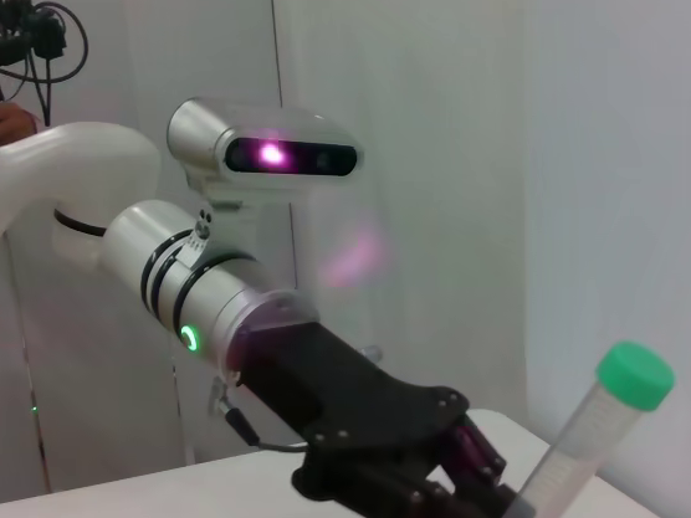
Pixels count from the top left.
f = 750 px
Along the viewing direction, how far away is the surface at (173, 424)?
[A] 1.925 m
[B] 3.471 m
[A]
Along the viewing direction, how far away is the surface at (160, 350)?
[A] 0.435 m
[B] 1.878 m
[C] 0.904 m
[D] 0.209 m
[B]
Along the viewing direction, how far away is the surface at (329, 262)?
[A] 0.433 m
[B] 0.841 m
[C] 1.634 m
[C]
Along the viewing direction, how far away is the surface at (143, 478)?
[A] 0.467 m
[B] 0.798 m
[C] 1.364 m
[B]
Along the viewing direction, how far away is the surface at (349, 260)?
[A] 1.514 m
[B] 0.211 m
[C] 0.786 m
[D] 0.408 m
[A]
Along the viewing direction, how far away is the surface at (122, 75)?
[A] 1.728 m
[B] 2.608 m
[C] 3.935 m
[A]
